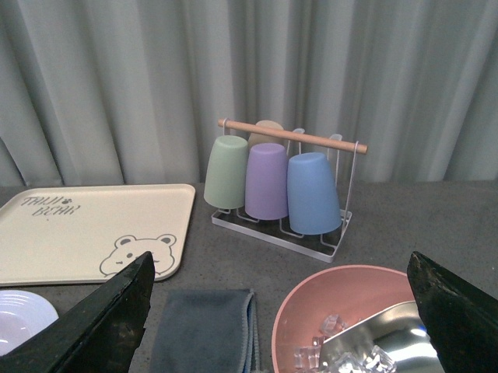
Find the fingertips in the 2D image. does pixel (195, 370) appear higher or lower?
lower
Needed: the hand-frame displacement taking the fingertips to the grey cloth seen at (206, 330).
left by 6.0cm; down by 26.6cm; forward by 16.3cm
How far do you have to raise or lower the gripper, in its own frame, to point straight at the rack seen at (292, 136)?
down by 9.9cm
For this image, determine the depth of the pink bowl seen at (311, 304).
33.2cm
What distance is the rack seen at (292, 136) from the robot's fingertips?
39.9cm
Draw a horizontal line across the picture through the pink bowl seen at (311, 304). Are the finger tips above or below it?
above
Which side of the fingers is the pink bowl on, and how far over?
right by 5.8cm
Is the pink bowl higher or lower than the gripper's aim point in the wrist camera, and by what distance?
down by 20.3cm
